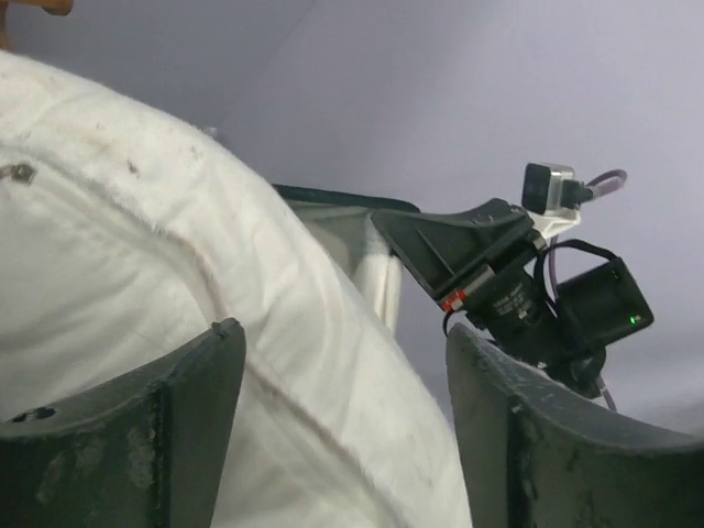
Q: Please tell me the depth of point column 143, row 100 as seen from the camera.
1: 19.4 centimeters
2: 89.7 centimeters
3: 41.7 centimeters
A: 2
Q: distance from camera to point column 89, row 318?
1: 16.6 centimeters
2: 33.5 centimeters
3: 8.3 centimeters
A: 1
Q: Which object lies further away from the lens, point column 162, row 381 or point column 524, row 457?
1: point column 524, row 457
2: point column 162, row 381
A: 2
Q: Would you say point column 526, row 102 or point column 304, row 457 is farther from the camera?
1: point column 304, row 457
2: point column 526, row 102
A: 2
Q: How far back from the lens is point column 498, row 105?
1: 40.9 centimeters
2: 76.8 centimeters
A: 2
